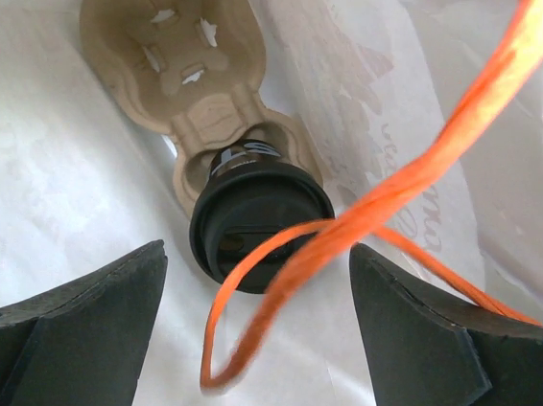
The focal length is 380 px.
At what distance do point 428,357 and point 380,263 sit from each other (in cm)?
4.3

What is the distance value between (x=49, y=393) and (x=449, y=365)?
7.5 centimetres

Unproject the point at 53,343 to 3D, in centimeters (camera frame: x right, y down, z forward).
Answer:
(-4.3, 2.7, 7.3)

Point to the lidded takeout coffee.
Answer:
(259, 229)

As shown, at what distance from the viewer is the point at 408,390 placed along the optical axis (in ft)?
0.280

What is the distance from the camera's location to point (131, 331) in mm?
114

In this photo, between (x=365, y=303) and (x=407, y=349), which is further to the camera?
(x=365, y=303)

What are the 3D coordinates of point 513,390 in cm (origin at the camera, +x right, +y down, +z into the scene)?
(3.5, 2.7, 5.4)

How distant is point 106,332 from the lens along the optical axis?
97 millimetres

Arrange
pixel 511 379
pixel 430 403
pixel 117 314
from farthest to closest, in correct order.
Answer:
pixel 117 314 > pixel 430 403 > pixel 511 379

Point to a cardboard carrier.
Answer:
[176, 44]

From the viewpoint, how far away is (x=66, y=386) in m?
0.078

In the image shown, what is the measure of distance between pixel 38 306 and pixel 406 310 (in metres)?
0.083

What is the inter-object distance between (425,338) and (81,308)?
75 mm

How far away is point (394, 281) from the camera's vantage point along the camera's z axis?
101 mm

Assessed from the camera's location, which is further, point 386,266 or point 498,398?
point 386,266

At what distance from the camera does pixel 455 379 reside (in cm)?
6.4

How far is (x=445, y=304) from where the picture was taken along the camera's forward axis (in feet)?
0.280

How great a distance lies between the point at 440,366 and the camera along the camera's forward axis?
2.73 inches
